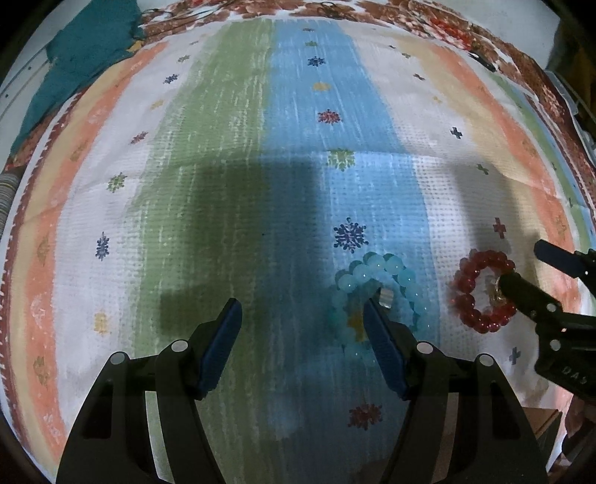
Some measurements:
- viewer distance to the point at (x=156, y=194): 14.4 cm
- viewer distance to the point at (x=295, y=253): 13.8 cm
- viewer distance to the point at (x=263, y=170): 15.6 cm
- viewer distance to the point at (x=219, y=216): 14.2 cm
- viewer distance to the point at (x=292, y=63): 20.9 cm
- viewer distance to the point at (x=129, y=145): 16.2 cm
